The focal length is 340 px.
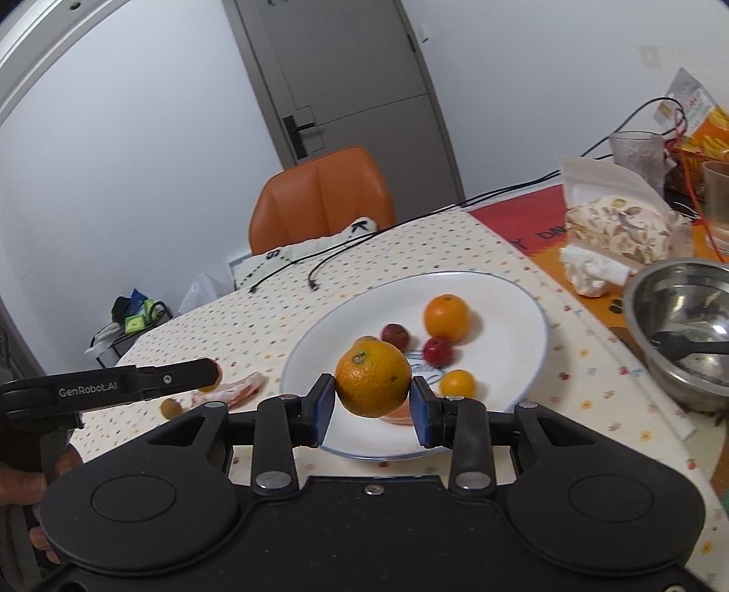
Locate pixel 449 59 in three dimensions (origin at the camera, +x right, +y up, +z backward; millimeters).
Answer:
(330, 1074, -1215)

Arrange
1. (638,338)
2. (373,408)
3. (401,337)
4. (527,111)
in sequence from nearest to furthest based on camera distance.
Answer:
(373,408), (638,338), (401,337), (527,111)

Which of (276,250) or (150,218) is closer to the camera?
(276,250)

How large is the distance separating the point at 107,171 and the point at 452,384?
84.03 inches

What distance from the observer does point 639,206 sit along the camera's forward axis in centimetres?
24.6

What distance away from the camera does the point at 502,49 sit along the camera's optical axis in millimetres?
840

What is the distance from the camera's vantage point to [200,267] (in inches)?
69.08

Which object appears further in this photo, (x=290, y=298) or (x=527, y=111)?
(x=527, y=111)

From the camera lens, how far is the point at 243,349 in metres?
0.40

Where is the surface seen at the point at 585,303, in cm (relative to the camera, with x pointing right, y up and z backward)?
(19.4, -0.2, -27.1)

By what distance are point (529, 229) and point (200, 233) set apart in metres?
1.73

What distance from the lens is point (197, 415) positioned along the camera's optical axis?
0.08 m

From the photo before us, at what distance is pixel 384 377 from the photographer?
12.3 centimetres

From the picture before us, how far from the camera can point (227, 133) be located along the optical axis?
4.860ft

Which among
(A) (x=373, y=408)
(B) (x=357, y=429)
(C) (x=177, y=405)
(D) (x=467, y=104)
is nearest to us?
(A) (x=373, y=408)

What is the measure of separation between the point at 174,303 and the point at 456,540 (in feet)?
7.07

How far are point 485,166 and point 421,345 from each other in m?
1.37

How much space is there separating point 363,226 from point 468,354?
0.66 meters

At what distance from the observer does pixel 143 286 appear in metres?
1.73

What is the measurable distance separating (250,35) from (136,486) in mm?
1930

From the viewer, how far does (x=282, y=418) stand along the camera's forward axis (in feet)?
0.27

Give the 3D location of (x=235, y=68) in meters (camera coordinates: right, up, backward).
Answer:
(-0.714, 1.188, -1.331)

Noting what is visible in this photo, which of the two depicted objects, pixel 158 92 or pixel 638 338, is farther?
pixel 158 92
